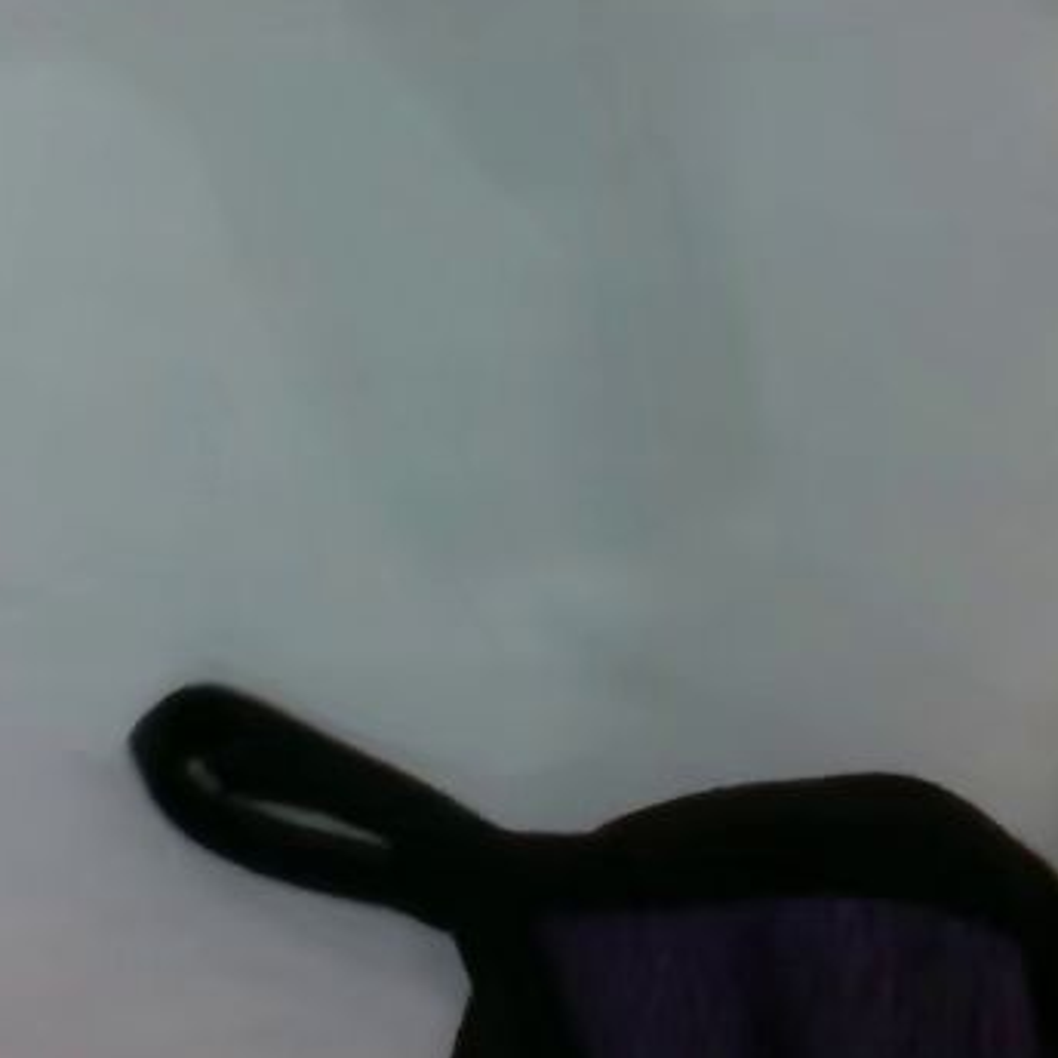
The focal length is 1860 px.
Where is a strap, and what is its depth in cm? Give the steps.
Pixel: (296, 776)
Edge pixels: (271, 874), (337, 742)
Size in the image = sqrt((337 - 271)**2 + (874 - 742)**2) = 148 px
Real size ~ 1.6 cm
Distance from the camera = focal length * real size / size in the image = 1860 * 1.6 / 148 = 20.1 cm
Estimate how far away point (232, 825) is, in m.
0.208
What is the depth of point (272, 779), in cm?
20.8
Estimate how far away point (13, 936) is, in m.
0.204
